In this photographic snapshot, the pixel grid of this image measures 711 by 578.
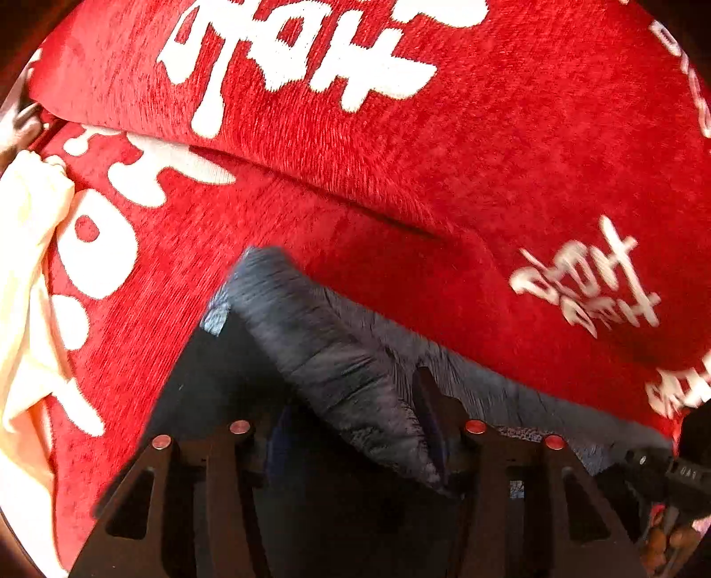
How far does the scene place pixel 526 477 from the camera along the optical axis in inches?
2.24

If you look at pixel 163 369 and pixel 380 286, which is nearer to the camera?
pixel 163 369

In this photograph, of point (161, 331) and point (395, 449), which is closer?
point (395, 449)

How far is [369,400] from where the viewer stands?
11.4 cm

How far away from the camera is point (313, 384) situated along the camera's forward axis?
4.63 inches

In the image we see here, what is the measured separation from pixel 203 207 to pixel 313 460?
184 millimetres

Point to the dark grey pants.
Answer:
[338,356]

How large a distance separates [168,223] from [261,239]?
78mm

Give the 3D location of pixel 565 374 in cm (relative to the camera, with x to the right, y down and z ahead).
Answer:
(21.8, 7.5, 22.0)

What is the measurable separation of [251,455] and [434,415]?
61 mm

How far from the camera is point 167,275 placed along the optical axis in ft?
0.51

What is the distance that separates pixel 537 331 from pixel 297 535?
0.25 meters

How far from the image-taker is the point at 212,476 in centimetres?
5.3

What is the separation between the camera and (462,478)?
0.200 ft

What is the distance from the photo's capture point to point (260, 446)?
0.236ft

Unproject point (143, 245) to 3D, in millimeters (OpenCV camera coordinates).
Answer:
(-158, -42, 154)

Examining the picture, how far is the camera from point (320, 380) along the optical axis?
118mm

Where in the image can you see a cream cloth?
(27, 267)

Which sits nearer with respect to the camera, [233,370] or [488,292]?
[233,370]
